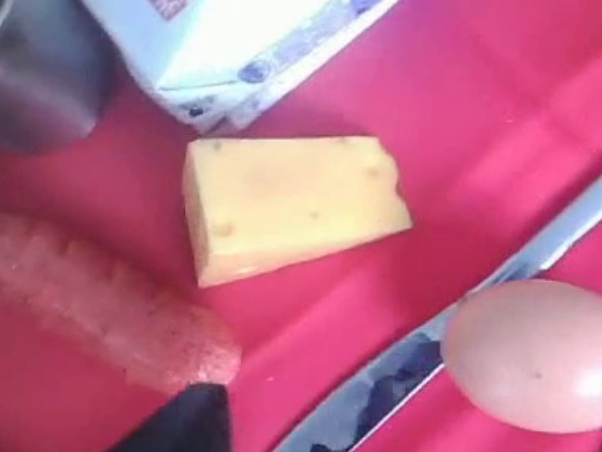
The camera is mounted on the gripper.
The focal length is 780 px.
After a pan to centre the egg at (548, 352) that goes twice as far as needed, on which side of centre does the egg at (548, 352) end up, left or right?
Left.
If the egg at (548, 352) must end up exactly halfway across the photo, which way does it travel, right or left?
Left.
